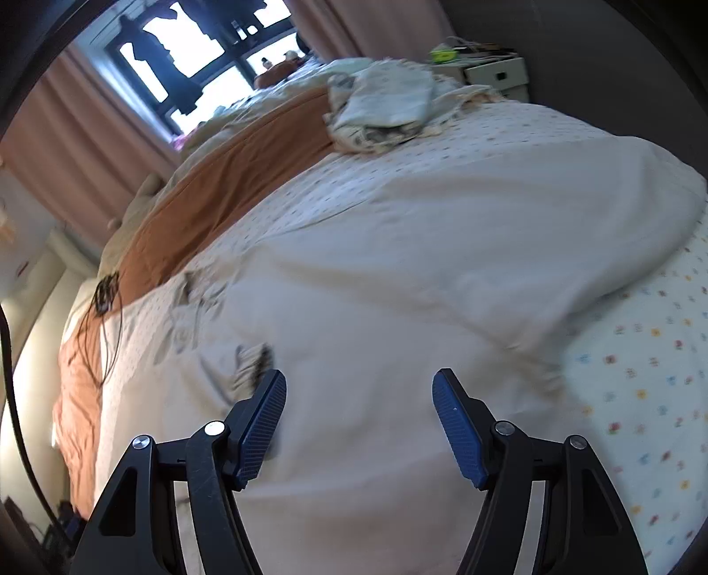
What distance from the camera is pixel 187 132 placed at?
4.941 ft

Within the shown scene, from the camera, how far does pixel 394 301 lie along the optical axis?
8.76 inches

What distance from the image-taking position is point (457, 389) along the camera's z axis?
9.2 cm

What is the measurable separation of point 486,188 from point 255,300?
11.87 inches

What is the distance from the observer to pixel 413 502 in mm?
129

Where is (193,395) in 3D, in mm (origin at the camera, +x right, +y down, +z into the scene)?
(-204, 113, 278)

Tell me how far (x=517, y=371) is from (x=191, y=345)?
1.311 feet

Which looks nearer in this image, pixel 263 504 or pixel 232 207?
pixel 263 504

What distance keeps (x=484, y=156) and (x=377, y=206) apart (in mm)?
160

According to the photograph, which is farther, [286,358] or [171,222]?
[171,222]

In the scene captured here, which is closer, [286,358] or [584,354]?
[584,354]

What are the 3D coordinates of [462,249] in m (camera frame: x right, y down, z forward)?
(0.092, -0.048, 0.225)

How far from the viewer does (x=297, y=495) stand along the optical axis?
0.160 m

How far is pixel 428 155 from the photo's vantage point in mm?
347

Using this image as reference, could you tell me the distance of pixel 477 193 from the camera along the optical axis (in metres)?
0.256

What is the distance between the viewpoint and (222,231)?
1.817 ft

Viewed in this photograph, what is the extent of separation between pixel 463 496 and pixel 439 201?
0.273m

